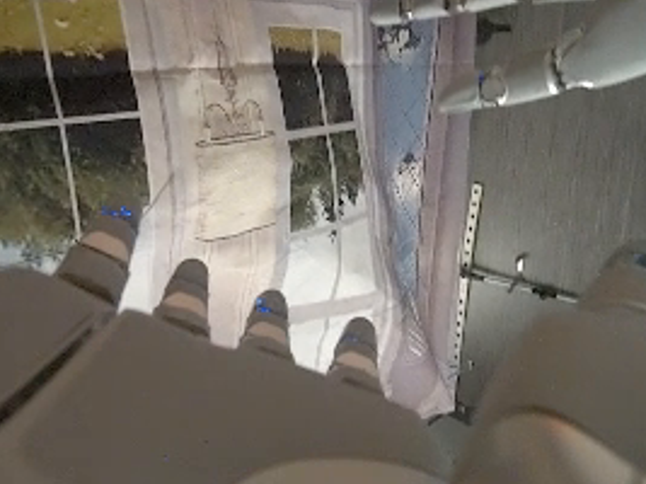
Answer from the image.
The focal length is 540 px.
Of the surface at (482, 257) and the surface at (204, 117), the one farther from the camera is the surface at (482, 257).
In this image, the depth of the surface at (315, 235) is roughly 711 millimeters.
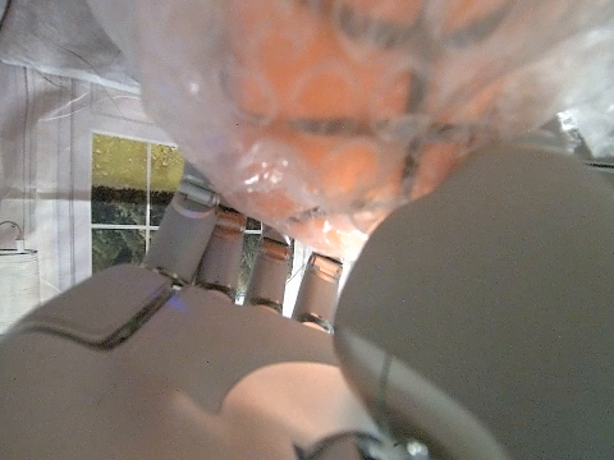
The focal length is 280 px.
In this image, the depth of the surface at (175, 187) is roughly 445 millimeters.
